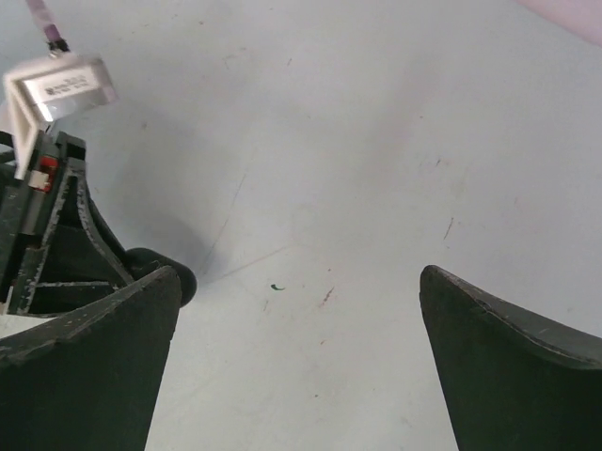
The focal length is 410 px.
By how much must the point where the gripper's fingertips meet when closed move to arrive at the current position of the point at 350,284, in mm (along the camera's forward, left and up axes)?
(224, -47, -36)

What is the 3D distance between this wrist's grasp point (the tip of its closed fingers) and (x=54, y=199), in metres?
0.16

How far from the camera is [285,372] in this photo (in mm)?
346

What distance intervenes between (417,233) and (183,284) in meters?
0.22

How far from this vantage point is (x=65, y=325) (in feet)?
0.30

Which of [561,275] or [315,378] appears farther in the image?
[561,275]

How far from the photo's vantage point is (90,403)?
0.09 m

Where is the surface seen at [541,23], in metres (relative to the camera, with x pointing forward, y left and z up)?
(0.489, -0.293, 0.246)

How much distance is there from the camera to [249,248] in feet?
1.22

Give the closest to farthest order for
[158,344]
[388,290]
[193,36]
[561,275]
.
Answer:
1. [158,344]
2. [388,290]
3. [561,275]
4. [193,36]

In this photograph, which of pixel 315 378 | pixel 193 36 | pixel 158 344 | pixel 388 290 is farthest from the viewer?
pixel 193 36

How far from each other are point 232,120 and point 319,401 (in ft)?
0.90

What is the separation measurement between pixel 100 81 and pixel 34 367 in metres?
0.18

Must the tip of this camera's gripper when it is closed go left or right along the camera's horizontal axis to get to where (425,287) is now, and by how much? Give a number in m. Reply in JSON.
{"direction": "right", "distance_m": 0.046}

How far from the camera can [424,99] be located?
439 millimetres

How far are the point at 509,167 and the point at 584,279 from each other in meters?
0.13

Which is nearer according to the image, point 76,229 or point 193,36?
point 76,229

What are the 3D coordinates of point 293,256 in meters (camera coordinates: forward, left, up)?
(0.374, 0.007, -0.029)

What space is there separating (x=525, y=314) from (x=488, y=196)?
0.35 m

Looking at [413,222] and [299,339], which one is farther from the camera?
[413,222]

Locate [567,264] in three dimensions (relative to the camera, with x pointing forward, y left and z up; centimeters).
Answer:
(40.5, -26.8, -3.9)

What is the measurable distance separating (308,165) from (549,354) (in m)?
0.34

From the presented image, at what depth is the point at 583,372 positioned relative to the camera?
6.3cm

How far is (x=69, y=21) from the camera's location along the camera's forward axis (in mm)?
417

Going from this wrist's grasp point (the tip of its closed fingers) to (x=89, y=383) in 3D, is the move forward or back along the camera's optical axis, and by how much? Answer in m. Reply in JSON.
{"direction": "back", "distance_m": 0.062}

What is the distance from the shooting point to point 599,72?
47.8 centimetres

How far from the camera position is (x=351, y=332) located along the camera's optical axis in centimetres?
36.1
